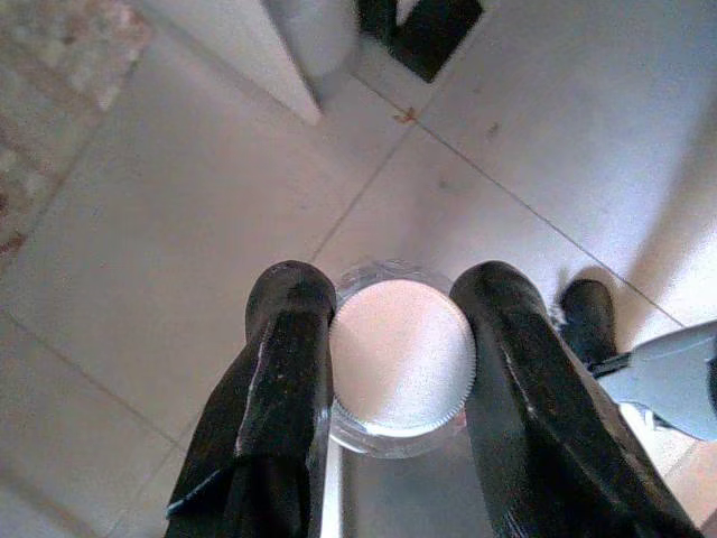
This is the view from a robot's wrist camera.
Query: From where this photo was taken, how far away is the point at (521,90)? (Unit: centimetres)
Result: The camera is 61.5 cm from the point at (521,90).
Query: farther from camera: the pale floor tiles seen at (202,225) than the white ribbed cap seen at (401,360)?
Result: Yep.
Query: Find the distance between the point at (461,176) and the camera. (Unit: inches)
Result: I'd say 25.0 in.
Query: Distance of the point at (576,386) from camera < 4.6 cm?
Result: Nope.
